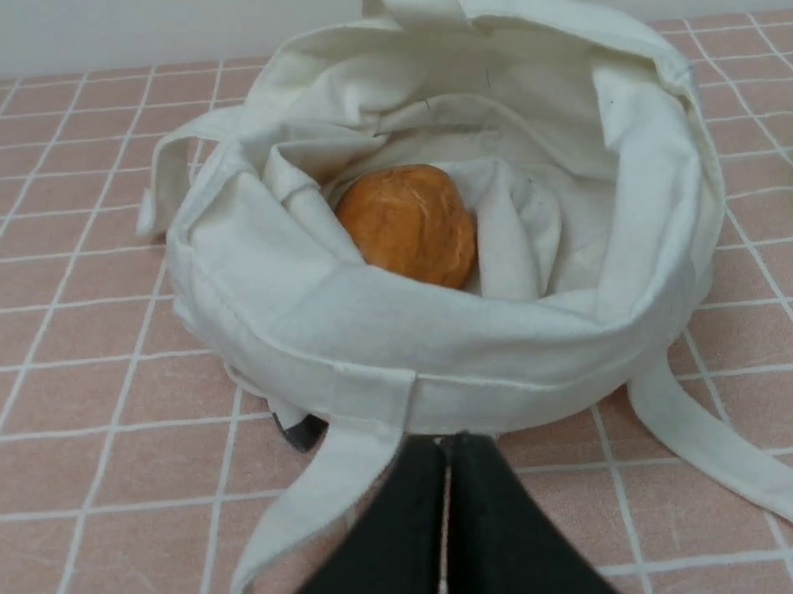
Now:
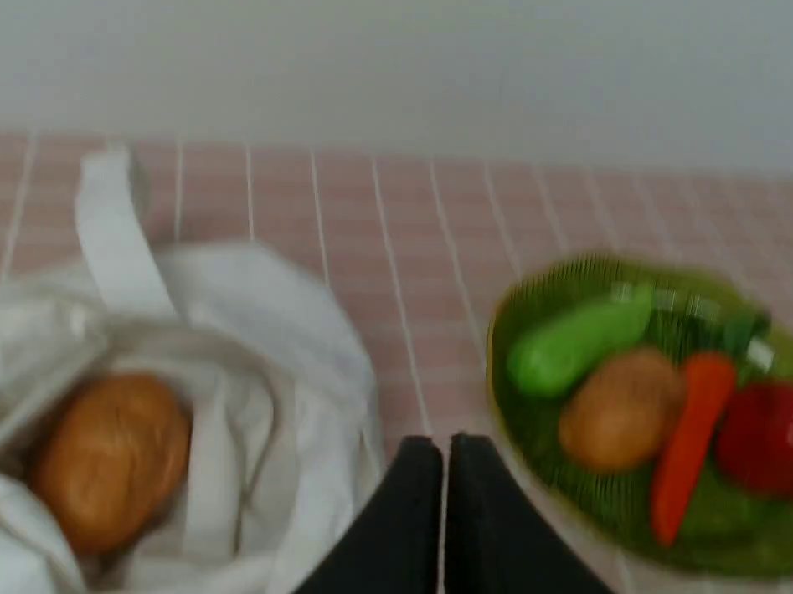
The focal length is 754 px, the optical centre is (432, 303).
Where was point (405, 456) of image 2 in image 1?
on the gripper
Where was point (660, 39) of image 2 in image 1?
out of view
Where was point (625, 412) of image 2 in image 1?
out of view
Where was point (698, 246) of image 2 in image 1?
out of view
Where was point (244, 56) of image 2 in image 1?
out of view
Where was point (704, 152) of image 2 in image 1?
out of view
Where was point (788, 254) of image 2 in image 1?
out of view
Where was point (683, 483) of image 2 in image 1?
out of view
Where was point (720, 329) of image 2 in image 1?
out of view
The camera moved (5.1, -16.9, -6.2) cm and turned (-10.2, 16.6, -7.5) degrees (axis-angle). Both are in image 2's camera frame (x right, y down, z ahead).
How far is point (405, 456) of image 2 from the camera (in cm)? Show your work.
Same point in image 1: it moves with the camera, so can't triangulate
Depth by eye ≈ 10.5 cm
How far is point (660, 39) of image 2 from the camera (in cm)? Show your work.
Same point in image 1: out of view, so can't triangulate
Depth by eye ≈ 54.8 cm
